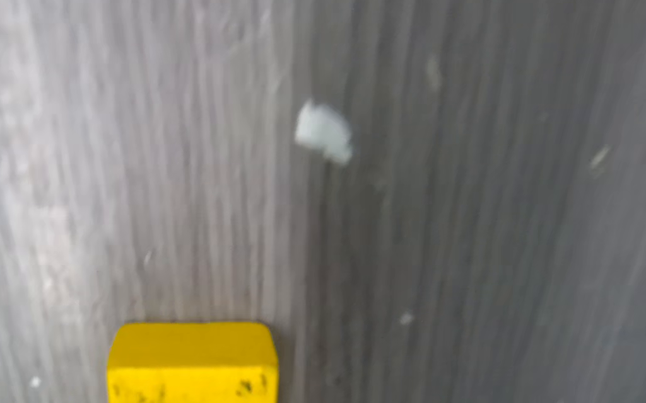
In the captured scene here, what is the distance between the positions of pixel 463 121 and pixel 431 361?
0.043 m

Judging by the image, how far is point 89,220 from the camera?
0.218 ft

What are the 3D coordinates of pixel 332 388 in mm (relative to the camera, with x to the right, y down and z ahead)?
(2, 36, 87)

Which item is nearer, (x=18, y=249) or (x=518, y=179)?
(x=18, y=249)

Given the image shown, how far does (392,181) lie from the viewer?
0.258ft

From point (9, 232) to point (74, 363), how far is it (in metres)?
0.027

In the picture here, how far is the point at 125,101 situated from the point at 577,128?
74 millimetres

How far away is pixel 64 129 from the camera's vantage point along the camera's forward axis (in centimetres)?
6.2

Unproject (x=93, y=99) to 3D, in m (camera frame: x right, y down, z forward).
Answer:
(-0.036, -0.015, 0.063)

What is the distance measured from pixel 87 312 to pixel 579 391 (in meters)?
0.102

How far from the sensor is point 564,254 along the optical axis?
0.298ft

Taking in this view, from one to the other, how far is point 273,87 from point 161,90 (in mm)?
18

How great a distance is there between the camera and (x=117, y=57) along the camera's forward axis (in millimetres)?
63

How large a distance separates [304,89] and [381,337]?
0.152 feet

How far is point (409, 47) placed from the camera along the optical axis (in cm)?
7.4

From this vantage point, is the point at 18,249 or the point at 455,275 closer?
the point at 18,249

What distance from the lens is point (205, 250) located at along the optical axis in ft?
0.239

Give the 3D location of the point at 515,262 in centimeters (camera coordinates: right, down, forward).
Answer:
(3.4, 1.1, 8.9)

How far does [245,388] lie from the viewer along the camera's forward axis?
0.067 meters

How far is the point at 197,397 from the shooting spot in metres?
0.065
